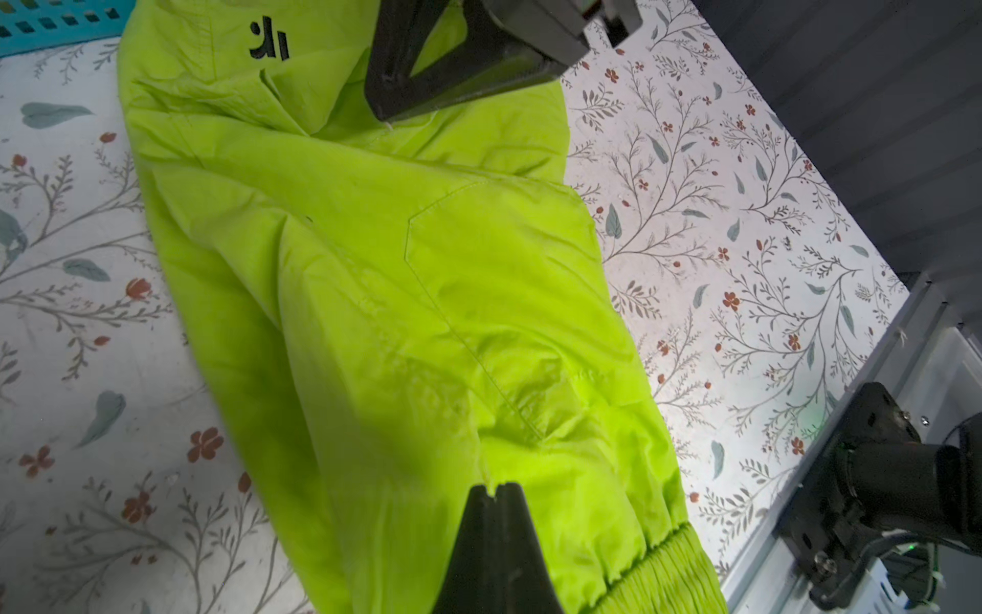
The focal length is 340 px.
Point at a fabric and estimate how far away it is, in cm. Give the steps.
Pixel: (451, 286)
Opposite edges: (205, 379), (600, 253)
Apparent span = √((600 − 205)² + (379 − 253)²) = 415 px
Physical span ≈ 24.7 cm
Depth = focal length × physical span ÷ apparent span = 340 × 24.7 ÷ 415 = 20.2 cm
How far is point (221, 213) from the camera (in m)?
0.18
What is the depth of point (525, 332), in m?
0.21
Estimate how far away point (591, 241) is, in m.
0.24
